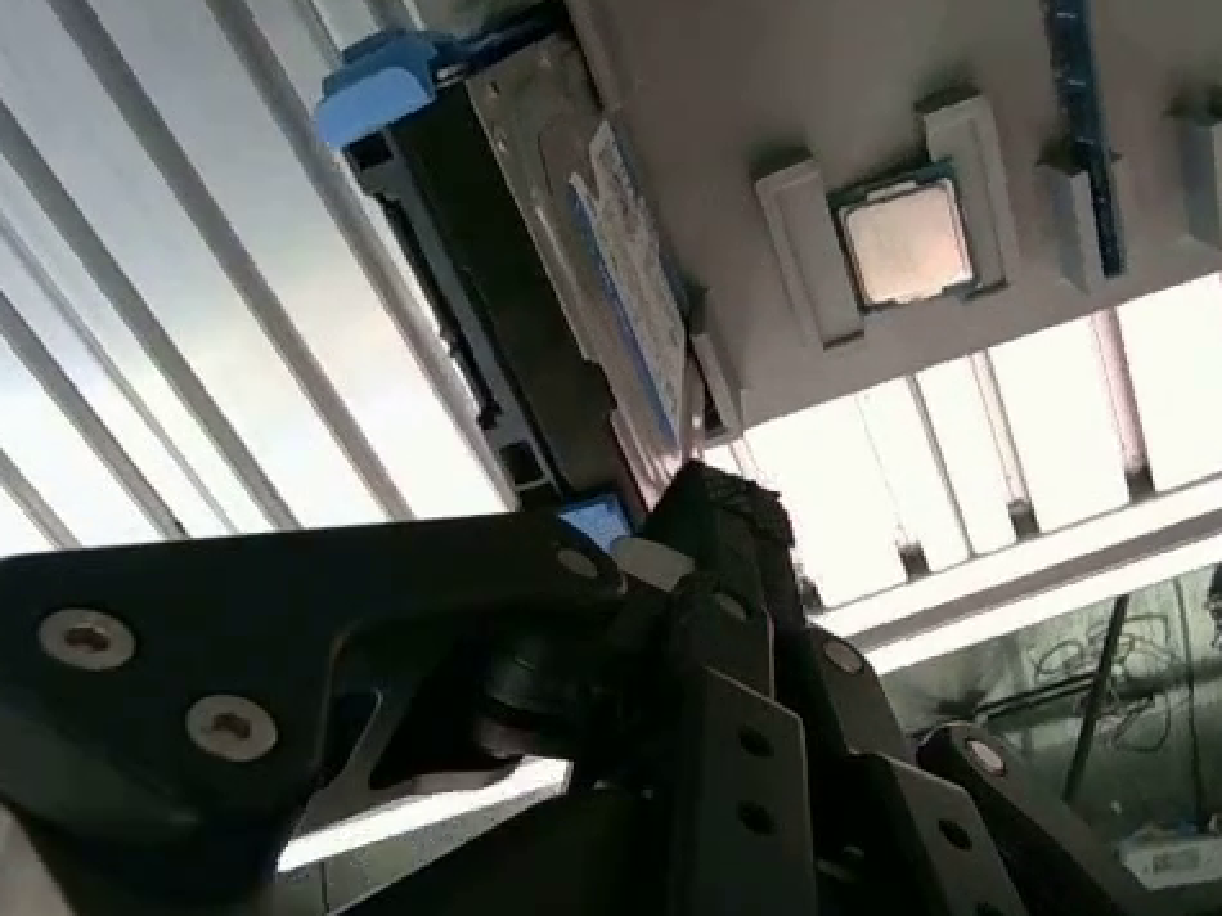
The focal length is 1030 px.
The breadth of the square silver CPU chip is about 3.1 centimetres.
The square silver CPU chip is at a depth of 28.9 centimetres.
